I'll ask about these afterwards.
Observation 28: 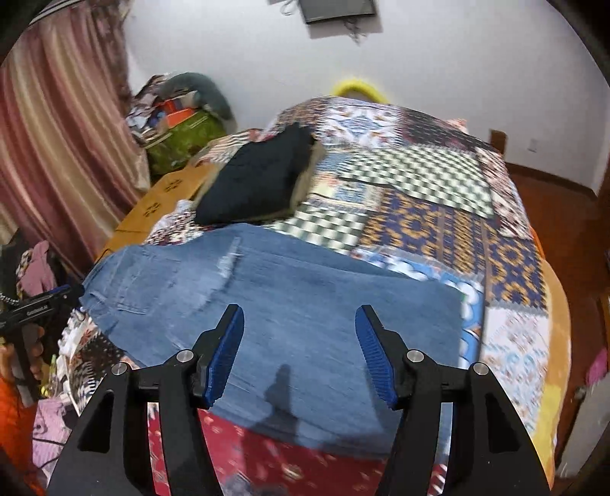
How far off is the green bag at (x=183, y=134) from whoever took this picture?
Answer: 126.4 centimetres.
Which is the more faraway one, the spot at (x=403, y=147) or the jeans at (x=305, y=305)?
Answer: The spot at (x=403, y=147).
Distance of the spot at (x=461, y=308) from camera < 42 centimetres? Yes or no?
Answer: Yes.
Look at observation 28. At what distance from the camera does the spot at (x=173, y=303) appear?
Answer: 25.7 centimetres.
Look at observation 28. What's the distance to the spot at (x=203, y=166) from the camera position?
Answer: 81.8 centimetres.
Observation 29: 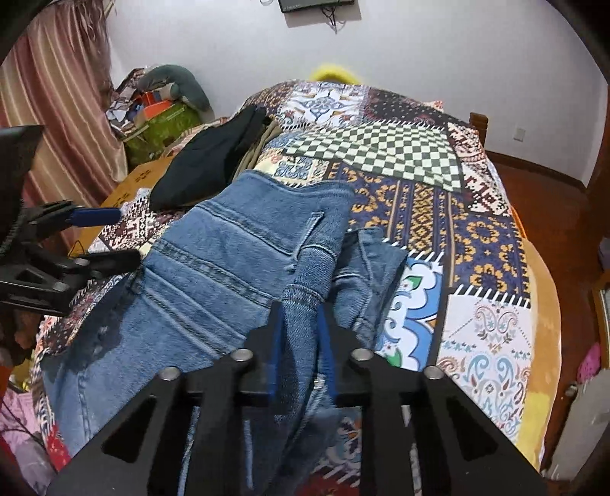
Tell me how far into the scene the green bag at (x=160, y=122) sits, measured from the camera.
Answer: 115.8 centimetres.
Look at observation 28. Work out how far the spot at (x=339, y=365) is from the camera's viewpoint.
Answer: 17.6 centimetres.
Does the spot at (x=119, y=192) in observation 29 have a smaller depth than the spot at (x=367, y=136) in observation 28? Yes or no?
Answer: No.
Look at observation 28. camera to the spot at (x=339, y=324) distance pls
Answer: 20.3 centimetres.
